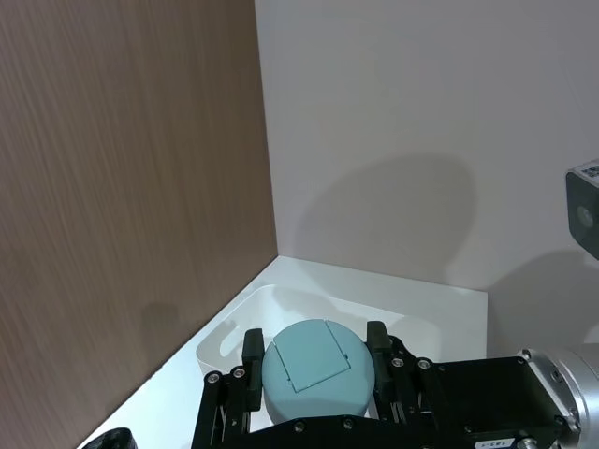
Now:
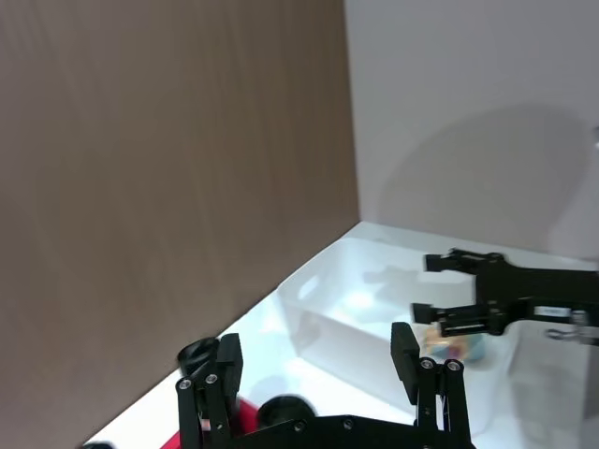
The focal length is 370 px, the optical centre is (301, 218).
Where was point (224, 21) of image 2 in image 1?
[130, 64]
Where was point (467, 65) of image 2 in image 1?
[374, 115]
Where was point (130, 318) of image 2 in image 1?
[15, 405]
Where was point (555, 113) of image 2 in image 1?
[449, 162]
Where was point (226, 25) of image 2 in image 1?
[132, 69]
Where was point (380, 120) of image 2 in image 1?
[295, 159]
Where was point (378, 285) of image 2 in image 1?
hidden
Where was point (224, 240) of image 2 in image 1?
[133, 296]
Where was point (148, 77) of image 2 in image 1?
[38, 127]
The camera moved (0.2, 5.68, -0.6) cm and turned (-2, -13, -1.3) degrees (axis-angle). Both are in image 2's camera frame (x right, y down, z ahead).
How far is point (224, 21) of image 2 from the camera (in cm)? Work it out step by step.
In image 1: (130, 64)
Lens distortion: small
Corrected for the turn = (130, 64) rotated by (2, 13, 1.3) degrees = (225, 58)
Parallax in y = 58 - 21 = 37 px
Pixels from centre = 58 - 218 = -160 px
Depth = (focal length * move down - pixels from centre * move ahead) / parallax = (370 * 5.68 - (-160) * (-0.6)) / 37 = (2101.6 - 96) / 37 = 2005.6 / 37 = 54.2 cm
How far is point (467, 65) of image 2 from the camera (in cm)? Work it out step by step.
In image 1: (374, 115)
Lens distortion: small
Corrected for the turn = (374, 115) rotated by (2, 13, 1.3) degrees = (471, 95)
Parallax in y = 95 - 65 = 30 px
Pixels from centre = 95 - 218 = -123 px
Depth = (focal length * move down - pixels from centre * move ahead) / parallax = (370 * 5.68 - (-123) * (-0.6)) / 30 = (2101.6 - 73.8) / 30 = 2027.8 / 30 = 67.6 cm
